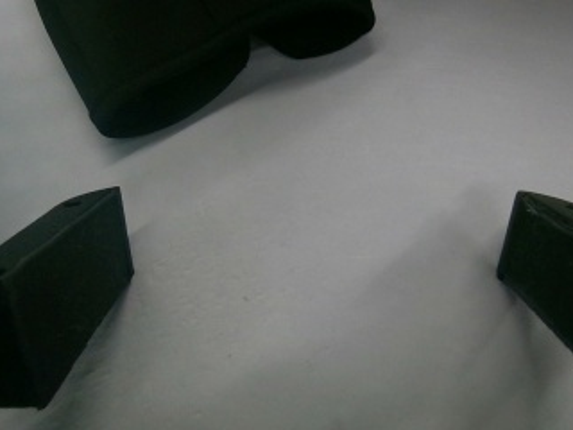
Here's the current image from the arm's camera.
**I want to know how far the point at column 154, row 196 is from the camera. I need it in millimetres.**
Looks like 106 millimetres.

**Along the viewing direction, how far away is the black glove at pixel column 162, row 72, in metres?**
Somewhere near 0.103 metres.

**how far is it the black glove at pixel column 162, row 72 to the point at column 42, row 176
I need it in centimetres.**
Approximately 4.4 centimetres.

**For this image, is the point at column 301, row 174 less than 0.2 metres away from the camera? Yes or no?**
yes

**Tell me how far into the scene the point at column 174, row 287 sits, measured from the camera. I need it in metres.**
The depth is 0.096 metres.

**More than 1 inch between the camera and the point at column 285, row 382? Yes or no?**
yes

